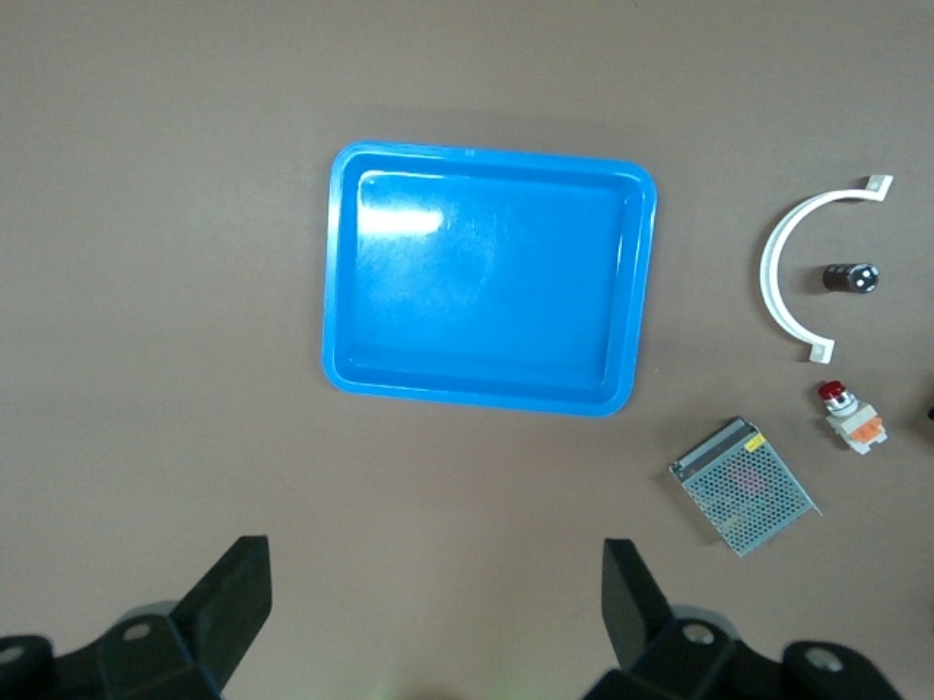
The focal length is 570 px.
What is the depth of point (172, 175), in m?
0.614
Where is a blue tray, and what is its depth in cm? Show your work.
Position in the image: (488, 270)
Endpoints: (327, 262), (644, 292)
Size in pixels = √((644 - 327)² + (292 - 262)²) = 318 px
Real size ≈ 33.4 cm
Depth = focal length · real size / size in pixels = 570 · 33.4 / 318 = 59.9 cm
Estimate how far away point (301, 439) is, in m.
0.656
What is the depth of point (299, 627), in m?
0.696
